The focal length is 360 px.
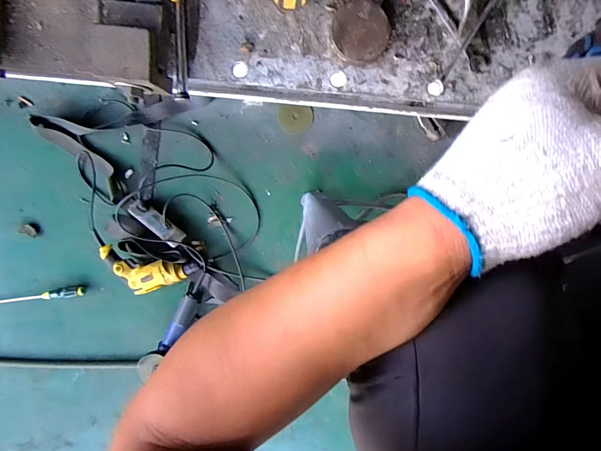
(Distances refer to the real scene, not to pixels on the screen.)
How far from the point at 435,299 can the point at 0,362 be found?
150.6cm

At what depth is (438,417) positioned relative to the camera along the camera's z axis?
0.732 ft

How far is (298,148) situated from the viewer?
107.5 centimetres

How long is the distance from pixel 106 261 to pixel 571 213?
115.2 centimetres

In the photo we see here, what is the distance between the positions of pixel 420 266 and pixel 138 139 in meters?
1.085

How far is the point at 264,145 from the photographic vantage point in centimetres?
107.4

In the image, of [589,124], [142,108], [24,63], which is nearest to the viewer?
[589,124]

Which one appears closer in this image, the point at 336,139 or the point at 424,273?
the point at 424,273

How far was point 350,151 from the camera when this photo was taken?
1.070 meters

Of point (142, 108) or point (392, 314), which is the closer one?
point (392, 314)

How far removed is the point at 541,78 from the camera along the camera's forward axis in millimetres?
168

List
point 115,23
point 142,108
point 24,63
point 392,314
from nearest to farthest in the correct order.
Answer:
1. point 392,314
2. point 115,23
3. point 24,63
4. point 142,108

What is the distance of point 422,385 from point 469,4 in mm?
522

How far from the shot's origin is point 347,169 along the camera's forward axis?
108.1 cm

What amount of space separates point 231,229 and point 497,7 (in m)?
0.831

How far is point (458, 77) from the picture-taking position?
0.531 m

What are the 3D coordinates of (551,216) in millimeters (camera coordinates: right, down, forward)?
(110, -4, 155)

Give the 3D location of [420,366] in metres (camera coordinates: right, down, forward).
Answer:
(0.071, 0.083, 0.212)

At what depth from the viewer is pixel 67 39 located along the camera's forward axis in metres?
0.530

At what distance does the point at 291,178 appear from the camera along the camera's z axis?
1.085 m

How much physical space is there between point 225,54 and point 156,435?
0.495 metres

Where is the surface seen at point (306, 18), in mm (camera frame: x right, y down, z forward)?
(9, -302, 533)

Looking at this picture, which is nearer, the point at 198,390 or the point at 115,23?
the point at 198,390
